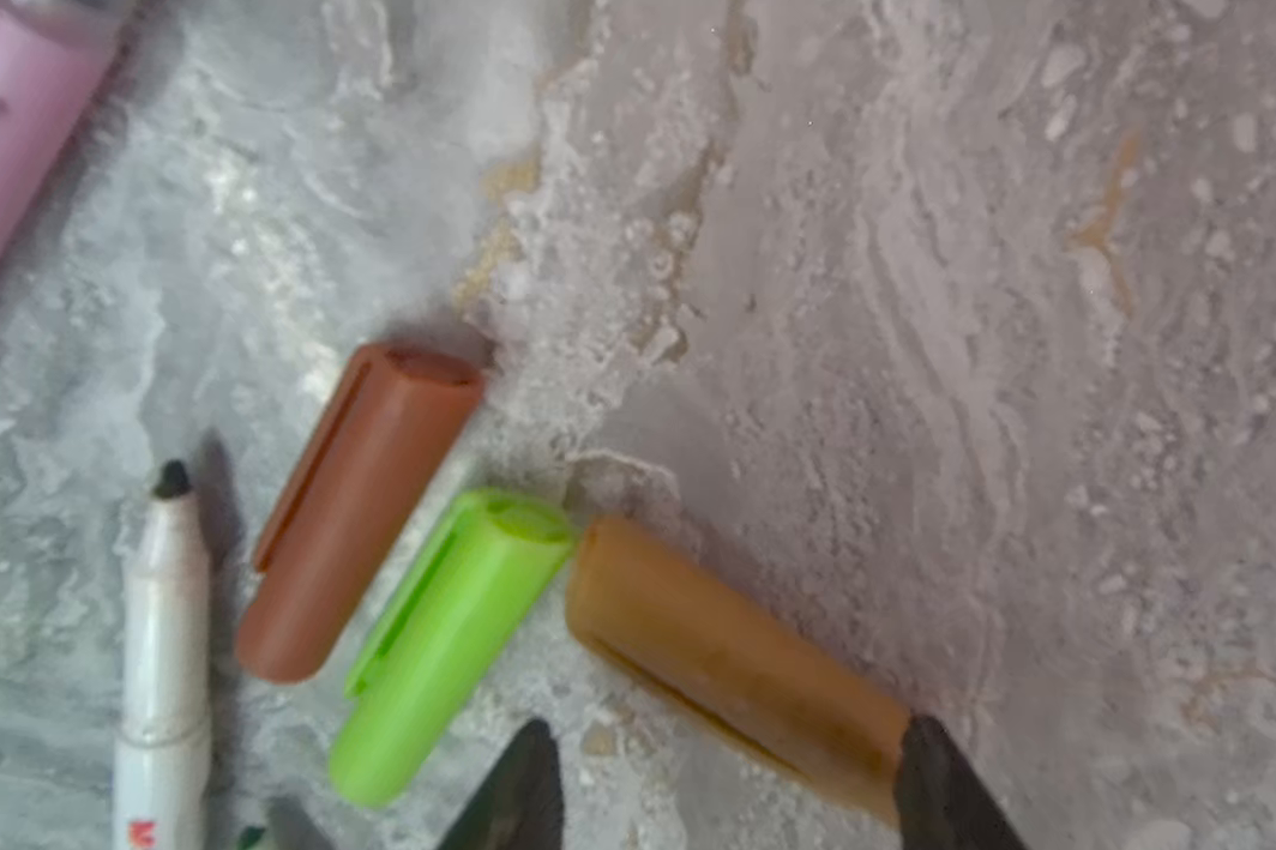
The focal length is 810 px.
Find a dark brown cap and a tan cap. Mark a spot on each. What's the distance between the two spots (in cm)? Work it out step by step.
Dark brown cap: pixel (402, 399), depth ≈ 8.7 cm
Tan cap: pixel (658, 614), depth ≈ 9.5 cm
Gap in the image plane ≈ 3.6 cm
Depth gap = 9.5 - 8.7 = 0.8 cm
Distance = √(gap in the image plane² + depth gap²) = √(3.6² + 0.8²) = 3.7 cm
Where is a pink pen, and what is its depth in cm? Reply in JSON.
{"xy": [35, 30], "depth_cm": 7.6}
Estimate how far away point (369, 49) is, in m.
0.088
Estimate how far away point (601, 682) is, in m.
0.109
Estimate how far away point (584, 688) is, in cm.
10.9
